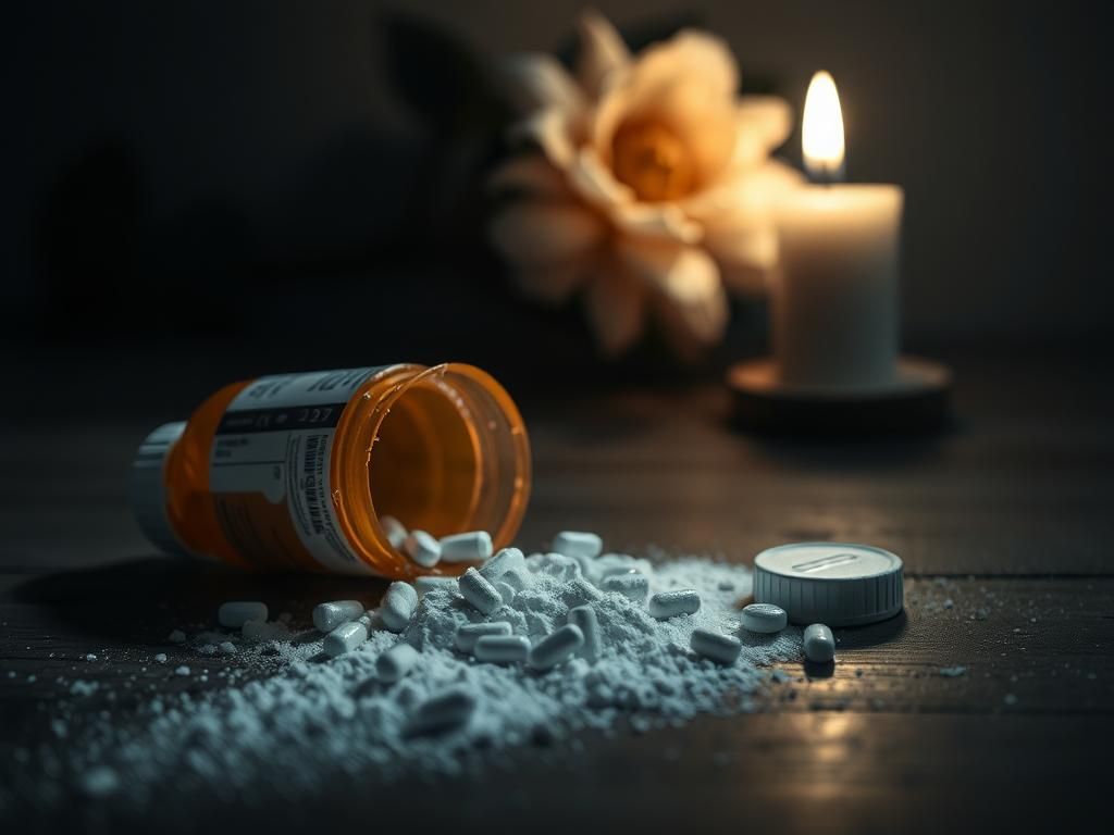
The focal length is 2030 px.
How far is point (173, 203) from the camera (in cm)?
66.3
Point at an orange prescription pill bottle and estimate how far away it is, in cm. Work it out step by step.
Position in the image: (335, 470)
Edges: (132, 490), (529, 447)
Size in pixels = √((529 − 132)² + (490 − 447)²) = 399 px
True size ≈ 8.0 cm
Depth = focal length × true size / size in pixels = 2030 × 8.0 / 399 = 40.7 cm
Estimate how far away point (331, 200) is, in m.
0.661
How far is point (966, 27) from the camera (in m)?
0.623
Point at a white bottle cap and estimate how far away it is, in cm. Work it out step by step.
Position in the image: (830, 583)
Edges: (754, 575), (903, 589)
Size in pixels = √((903 − 754)² + (589 − 575)²) = 150 px
True size ≈ 2.8 cm
Depth = focal length × true size / size in pixels = 2030 × 2.8 / 150 = 37.9 cm
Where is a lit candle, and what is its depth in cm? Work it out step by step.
Position in the image: (836, 266)
Edges: (829, 75), (840, 388)
Size in pixels = √((840 − 829)² + (388 − 75)²) = 313 px
True size ≈ 8.1 cm
Depth = focal length × true size / size in pixels = 2030 × 8.1 / 313 = 52.5 cm
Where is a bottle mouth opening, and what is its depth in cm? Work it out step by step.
Position in the image: (442, 458)
Edges: (438, 571), (444, 364)
Size in pixels = √((444 − 438)² + (571 − 364)²) = 207 px
True size ≈ 4.3 cm
Depth = focal length × true size / size in pixels = 2030 × 4.3 / 207 = 42.2 cm
